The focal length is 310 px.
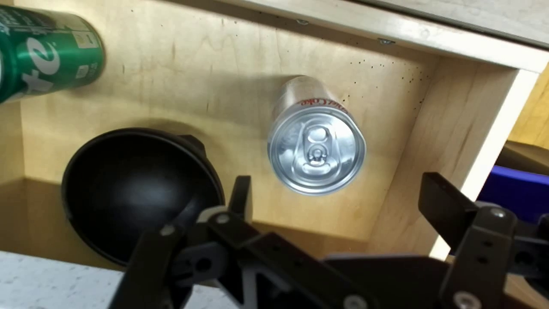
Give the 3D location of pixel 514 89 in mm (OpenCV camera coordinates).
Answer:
(132, -36, 174)

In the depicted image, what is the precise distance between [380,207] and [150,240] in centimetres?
24.6

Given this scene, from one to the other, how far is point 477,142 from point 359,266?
0.143 m

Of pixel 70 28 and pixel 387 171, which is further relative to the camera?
pixel 387 171

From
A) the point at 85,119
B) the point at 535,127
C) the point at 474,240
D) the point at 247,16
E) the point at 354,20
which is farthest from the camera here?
the point at 535,127

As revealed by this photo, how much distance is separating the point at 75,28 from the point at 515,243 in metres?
0.278

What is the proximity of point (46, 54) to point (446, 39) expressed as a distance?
22.8 cm

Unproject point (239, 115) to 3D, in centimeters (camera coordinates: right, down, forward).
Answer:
(-3.2, -3.4, 27.3)

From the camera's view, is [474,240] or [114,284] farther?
[114,284]

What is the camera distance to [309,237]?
1.019 ft

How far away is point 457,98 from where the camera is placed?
8.66 inches

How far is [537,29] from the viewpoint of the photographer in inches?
5.91

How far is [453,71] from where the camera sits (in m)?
0.231

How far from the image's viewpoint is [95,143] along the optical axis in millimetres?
213

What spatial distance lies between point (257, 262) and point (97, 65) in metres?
0.228

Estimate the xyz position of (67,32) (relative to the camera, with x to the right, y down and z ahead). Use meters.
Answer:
(-0.140, -0.082, 0.212)

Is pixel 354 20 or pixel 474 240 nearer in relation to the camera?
pixel 474 240

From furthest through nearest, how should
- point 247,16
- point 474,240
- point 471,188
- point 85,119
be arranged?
1. point 85,119
2. point 247,16
3. point 471,188
4. point 474,240

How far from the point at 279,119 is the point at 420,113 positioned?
15.4 centimetres

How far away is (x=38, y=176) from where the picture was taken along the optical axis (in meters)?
0.293

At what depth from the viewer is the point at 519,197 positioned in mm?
564

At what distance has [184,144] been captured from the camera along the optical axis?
22.1cm

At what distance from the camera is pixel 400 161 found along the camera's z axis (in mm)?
285
